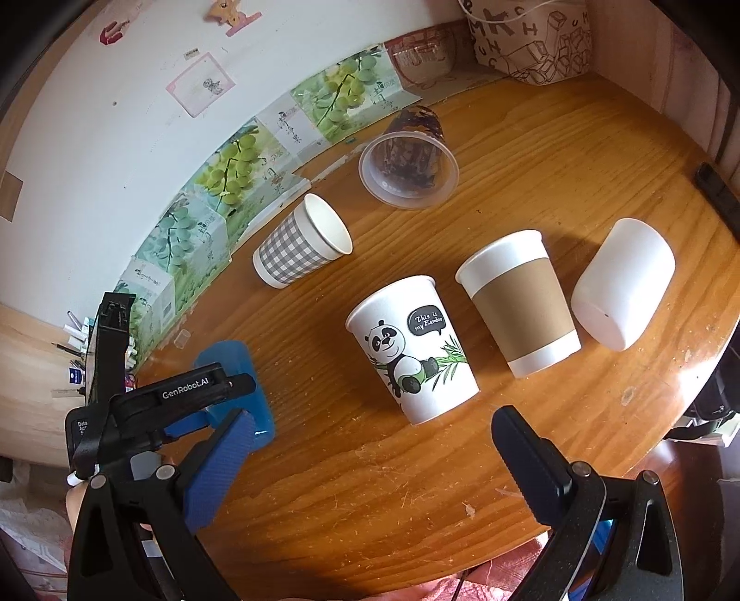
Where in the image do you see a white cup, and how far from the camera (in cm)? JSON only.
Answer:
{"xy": [619, 292], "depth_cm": 13.3}

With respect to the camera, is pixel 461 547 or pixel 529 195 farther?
pixel 529 195

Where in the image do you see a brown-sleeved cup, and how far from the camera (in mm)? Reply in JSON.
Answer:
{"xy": [522, 301], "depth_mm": 154}

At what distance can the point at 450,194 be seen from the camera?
0.791 ft

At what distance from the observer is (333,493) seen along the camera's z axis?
0.222m

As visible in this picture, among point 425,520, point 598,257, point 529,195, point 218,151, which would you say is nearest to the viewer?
point 598,257

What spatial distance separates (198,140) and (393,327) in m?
0.379

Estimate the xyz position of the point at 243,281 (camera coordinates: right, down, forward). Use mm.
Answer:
(-168, -58, 339)

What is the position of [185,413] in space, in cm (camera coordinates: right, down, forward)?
(-11.6, 5.4, 14.2)

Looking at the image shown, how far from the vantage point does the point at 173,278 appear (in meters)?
0.433

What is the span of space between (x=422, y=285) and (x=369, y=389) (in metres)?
0.104

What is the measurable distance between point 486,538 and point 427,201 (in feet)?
1.014

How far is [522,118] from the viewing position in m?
0.254

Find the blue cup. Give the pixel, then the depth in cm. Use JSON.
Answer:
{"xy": [231, 364], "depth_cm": 24.6}

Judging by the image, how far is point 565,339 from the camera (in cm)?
14.5

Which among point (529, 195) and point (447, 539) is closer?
point (447, 539)

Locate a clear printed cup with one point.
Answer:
[407,162]

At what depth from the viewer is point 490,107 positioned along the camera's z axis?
27.6cm

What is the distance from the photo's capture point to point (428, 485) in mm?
197

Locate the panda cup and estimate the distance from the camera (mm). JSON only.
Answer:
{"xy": [412, 355], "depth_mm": 170}

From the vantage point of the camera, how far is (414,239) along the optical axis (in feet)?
0.857

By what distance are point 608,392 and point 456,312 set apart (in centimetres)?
14.6
